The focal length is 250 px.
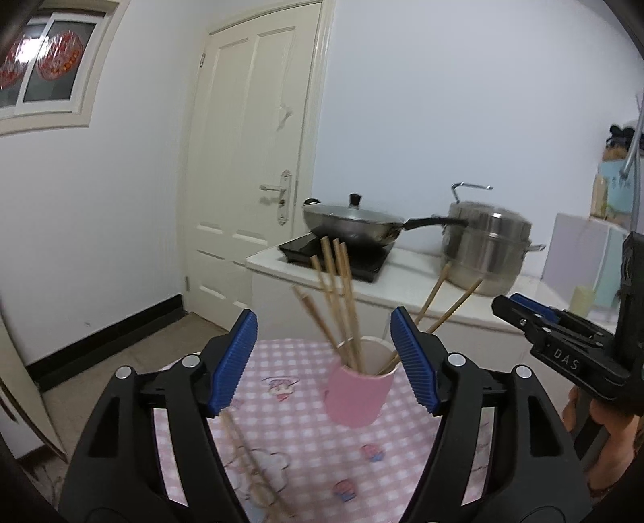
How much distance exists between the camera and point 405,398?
326 millimetres

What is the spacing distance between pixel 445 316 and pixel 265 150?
3.670 feet

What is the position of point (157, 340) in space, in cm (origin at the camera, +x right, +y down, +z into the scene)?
(-104.9, 57.8, 123.6)

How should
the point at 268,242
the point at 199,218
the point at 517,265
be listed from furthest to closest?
the point at 199,218, the point at 268,242, the point at 517,265

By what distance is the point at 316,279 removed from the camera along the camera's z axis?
0.599 metres

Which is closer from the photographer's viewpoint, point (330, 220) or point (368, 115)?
point (330, 220)

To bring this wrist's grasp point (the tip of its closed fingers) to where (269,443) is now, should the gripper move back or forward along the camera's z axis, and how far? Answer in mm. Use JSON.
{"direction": "forward", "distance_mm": 102}

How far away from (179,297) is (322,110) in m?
1.556

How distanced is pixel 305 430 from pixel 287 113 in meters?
1.164

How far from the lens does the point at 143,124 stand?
1044 mm

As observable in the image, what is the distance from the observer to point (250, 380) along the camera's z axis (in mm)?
338

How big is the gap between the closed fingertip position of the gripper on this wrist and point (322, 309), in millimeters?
477

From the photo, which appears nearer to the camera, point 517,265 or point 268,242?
point 517,265

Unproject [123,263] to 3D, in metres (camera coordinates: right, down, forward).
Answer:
(-1.203, 0.087, 1.139)

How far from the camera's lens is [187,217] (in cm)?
142.6

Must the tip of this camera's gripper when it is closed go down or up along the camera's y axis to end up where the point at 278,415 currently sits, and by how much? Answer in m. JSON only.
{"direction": "down", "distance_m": 0.193}

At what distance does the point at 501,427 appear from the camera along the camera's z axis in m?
0.051

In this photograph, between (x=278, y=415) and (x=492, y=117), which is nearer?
(x=278, y=415)

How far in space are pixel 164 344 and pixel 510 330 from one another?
5.445 ft

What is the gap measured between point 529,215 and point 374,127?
2.428ft

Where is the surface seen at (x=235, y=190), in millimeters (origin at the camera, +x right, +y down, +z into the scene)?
(-463, -309, 1232)

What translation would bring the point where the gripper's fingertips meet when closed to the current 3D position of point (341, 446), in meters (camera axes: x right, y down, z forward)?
(0.022, 0.214, 0.109)

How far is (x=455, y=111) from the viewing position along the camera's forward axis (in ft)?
2.548

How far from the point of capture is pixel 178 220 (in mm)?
1458

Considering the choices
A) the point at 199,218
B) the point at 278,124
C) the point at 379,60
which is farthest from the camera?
the point at 199,218

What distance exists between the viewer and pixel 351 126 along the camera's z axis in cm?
94.7

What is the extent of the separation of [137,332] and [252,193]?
1190 millimetres
